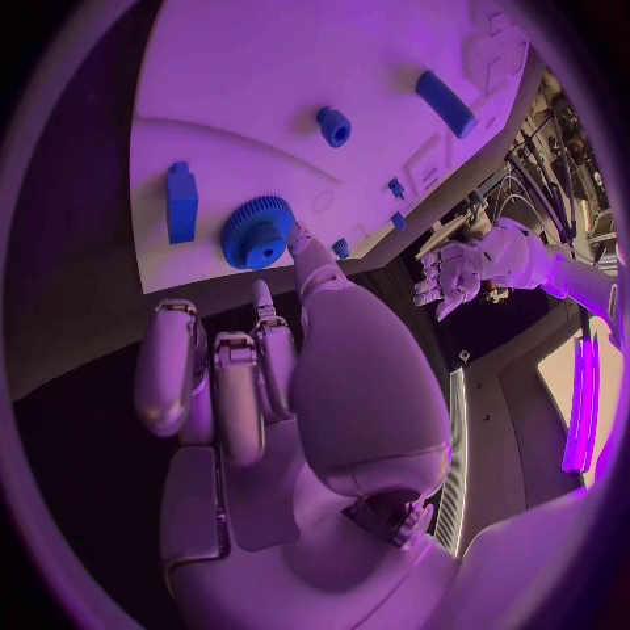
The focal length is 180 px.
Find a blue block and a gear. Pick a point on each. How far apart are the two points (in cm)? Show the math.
Blue block: pixel (181, 200), depth ~ 5.4 cm
Gear: pixel (256, 232), depth ~ 11.7 cm
Gap across the image ~ 1.7 cm
Depth gap = 11.7 - 5.4 = 6.3 cm
Straight-line distance = sqrt(gap across the image**2 + depth gap**2) = sqrt(1.7**2 + 6.3**2) = 6.5 cm
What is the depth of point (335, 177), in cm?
12.6
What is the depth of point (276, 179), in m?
0.104
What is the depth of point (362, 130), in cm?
9.6
